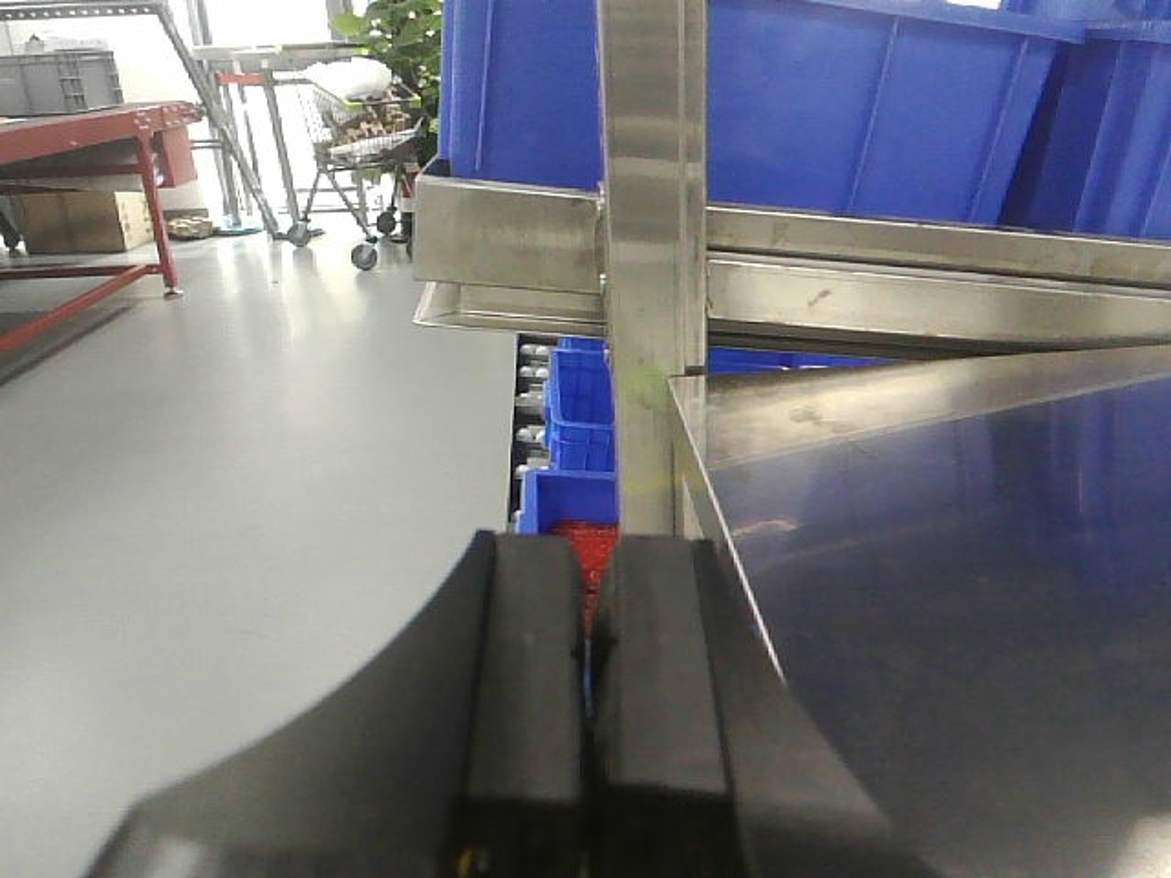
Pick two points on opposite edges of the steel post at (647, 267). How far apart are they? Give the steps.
Physical span ≈ 6.1 cm
Edges: (606, 268), (704, 267)
Apparent span = sqrt((704 - 606)^2 + (268 - 267)^2) = 98 px
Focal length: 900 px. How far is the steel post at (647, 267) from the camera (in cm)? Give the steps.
Distance from the camera = focal length * physical span / apparent span = 900 * 6.1 / 98 = 56.0 cm
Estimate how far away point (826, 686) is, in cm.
30.1
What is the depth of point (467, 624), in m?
0.093
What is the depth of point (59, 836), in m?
1.137
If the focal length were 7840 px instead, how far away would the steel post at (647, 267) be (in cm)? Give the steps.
Distance from the camera = focal length * physical span / apparent span = 7840 * 6.1 / 98 = 488.0 cm
